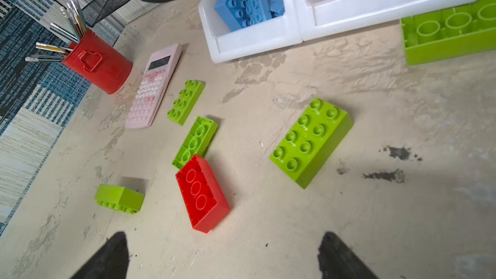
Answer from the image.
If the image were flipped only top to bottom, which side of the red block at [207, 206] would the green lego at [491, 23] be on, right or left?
right
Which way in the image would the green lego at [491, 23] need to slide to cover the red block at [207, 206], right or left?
left
